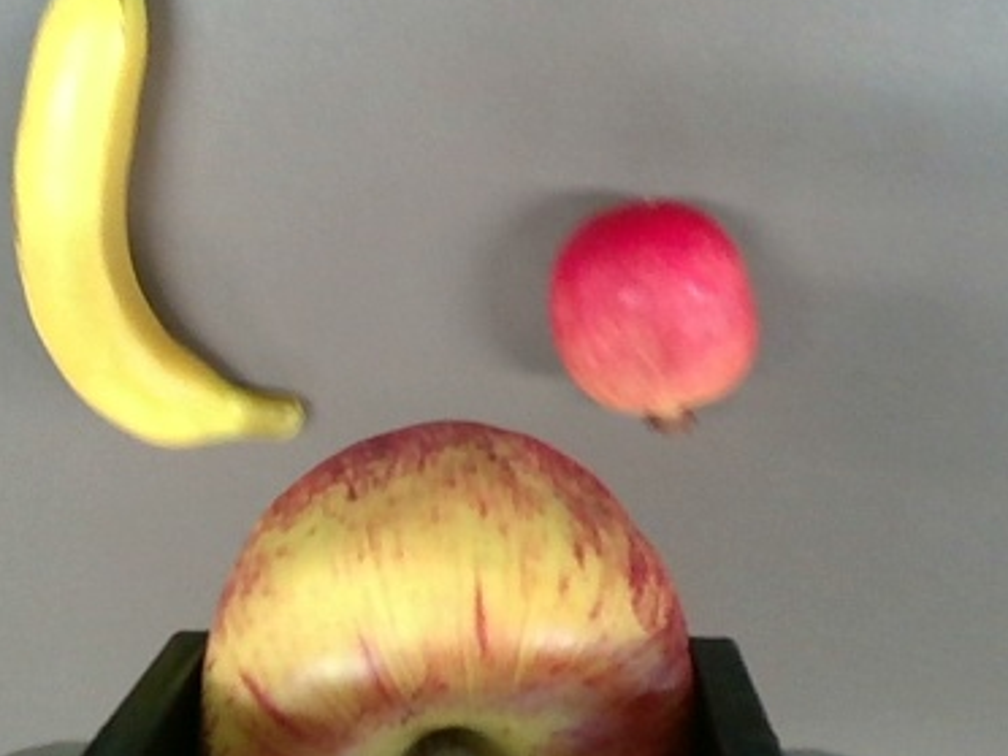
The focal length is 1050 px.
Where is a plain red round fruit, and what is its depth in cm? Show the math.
Position in the image: (657, 329)
Edges: (551, 314), (757, 314)
Size in the image = 757 − 551 = 206 px
Physical size ≈ 7.2 cm
Depth = focal length × physical size ÷ size in the image = 1050 × 7.2 ÷ 206 = 36.7 cm
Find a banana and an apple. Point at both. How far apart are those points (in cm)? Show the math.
Banana: at (115, 350), depth ≈ 39.2 cm
Apple: at (445, 670), depth ≈ 12.2 cm
Difference across the image ≈ 14.5 cm
Depth difference = 39.2 − 12.2 = 27.0 cm
Total distance = √(difference across the image² + depth difference²) = √(14.5² + 27.0²) = 30.6 cm
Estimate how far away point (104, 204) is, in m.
0.382
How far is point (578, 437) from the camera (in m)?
0.441
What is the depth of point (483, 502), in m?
0.132
